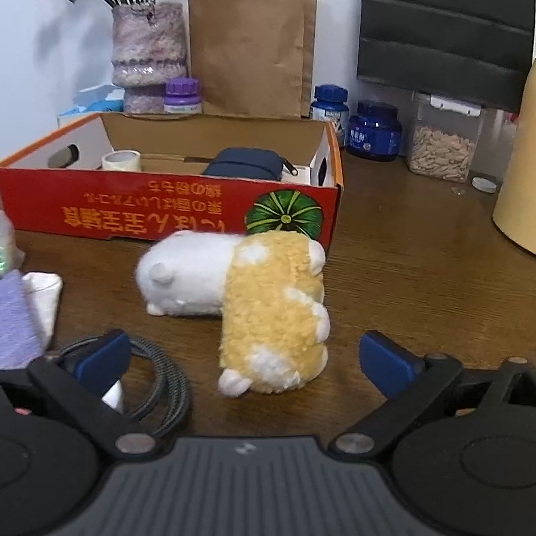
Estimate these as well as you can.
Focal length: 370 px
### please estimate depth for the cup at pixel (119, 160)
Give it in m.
0.468 meters

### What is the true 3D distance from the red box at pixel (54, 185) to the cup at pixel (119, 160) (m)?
0.178 meters

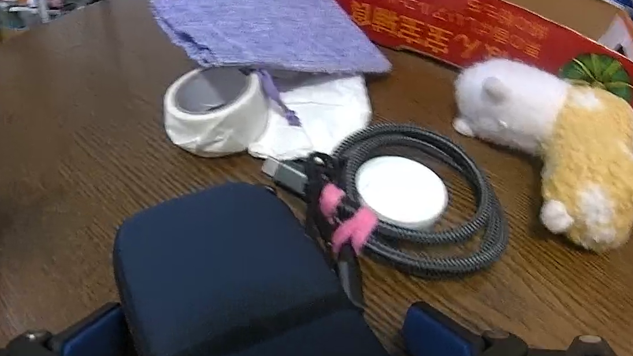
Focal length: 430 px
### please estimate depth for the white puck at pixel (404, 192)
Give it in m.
0.184 meters

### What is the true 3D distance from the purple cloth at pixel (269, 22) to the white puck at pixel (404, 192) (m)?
0.144 meters

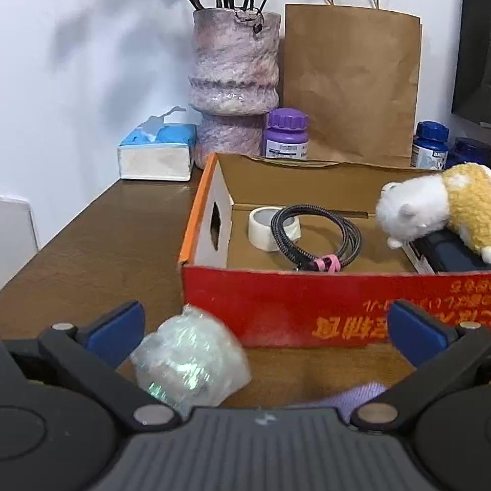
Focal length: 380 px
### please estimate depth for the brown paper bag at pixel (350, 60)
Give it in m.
0.513 meters

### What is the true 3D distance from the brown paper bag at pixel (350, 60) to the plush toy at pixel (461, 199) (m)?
0.300 meters

